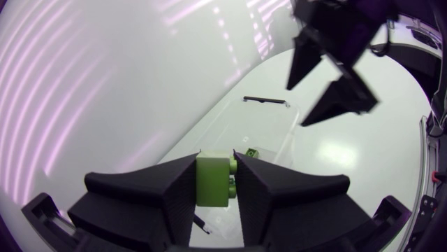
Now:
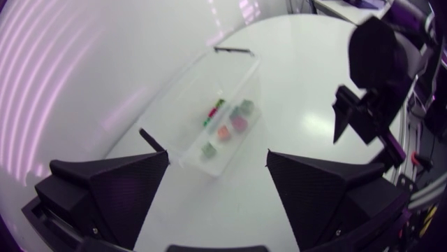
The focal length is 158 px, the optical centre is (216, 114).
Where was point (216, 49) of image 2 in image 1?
[245, 98]
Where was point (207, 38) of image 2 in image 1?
[225, 77]
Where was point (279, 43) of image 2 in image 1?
hidden
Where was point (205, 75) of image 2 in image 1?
[234, 125]
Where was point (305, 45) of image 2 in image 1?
[326, 80]
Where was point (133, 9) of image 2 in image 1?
[147, 47]
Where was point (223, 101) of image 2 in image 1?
[252, 151]
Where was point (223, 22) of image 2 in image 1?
[240, 59]
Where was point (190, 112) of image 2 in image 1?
hidden
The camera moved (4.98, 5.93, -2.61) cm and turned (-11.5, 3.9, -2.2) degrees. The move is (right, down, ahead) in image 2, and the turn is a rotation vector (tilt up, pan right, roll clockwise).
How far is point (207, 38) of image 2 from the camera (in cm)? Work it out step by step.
In image 1: (225, 77)
Lens distortion: too large to triangulate
Depth: about 74.8 cm
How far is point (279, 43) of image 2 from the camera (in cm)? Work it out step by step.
In image 1: hidden, so can't triangulate
Depth: about 61.7 cm
